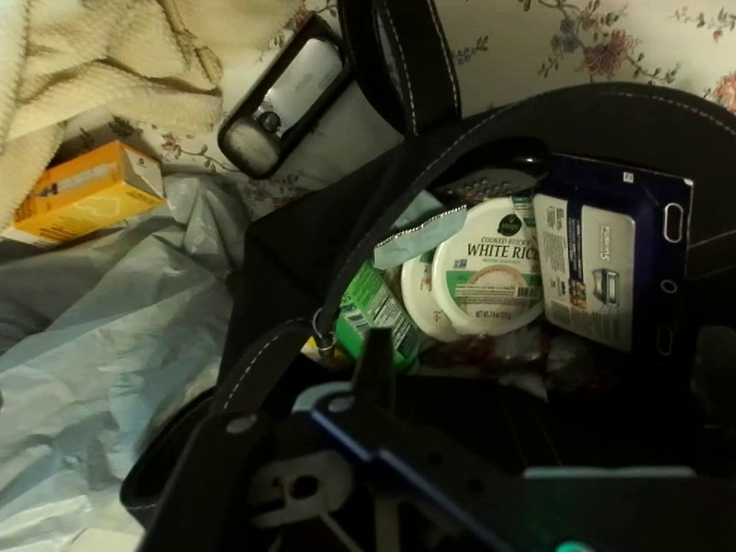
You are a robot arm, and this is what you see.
Operator: What's the grasp width for the yellow box (millimetres)? Reply in plain English.
Robot: I'd put it at 60 mm.
